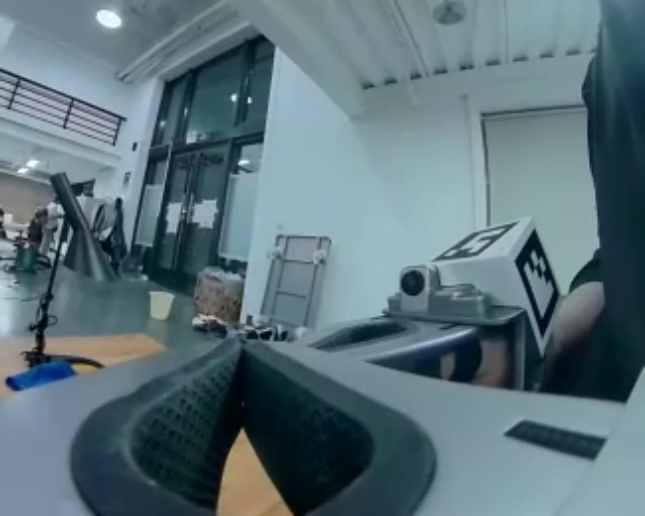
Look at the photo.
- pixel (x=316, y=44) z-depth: 192 centimetres.
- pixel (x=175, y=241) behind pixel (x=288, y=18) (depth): 271 centimetres.
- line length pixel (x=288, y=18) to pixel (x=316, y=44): 38 centimetres.
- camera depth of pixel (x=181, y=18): 339 centimetres.
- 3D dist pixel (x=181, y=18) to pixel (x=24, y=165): 383 centimetres.
